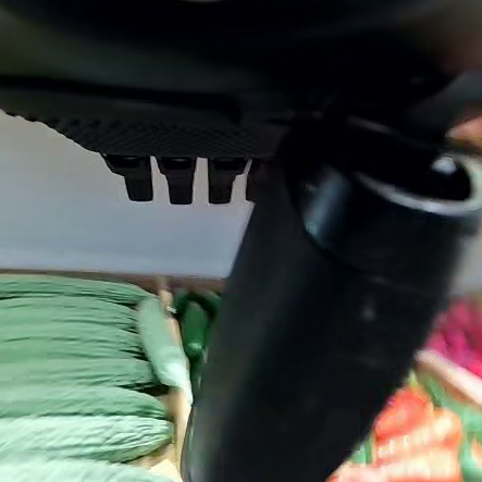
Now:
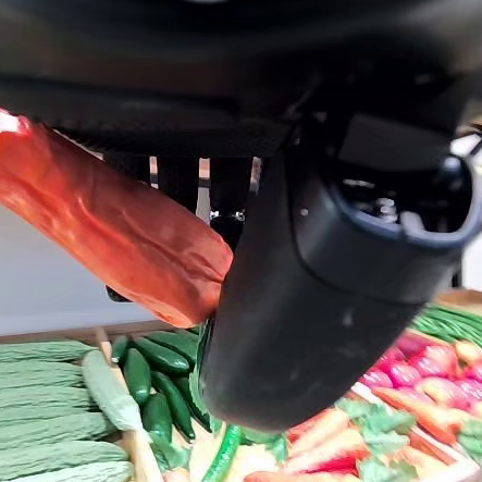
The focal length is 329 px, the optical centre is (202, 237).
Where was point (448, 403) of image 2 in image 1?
out of view
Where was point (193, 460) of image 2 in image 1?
hidden
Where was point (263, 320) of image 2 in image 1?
on the gripper
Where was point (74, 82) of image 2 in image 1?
on the gripper
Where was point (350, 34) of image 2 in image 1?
on the gripper
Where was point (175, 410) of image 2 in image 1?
hidden
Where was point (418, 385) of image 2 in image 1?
out of view
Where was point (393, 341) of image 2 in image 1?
on the gripper
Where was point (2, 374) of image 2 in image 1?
[58, 307]
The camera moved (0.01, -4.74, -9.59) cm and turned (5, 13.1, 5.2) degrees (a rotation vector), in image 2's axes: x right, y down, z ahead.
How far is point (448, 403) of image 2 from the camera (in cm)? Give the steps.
Match in image 1: out of view, so can't triangulate
Depth by eye ≈ 48.6 cm
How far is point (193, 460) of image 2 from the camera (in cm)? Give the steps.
Match in image 1: hidden, so can't triangulate
Depth by eye ≈ 43.3 cm
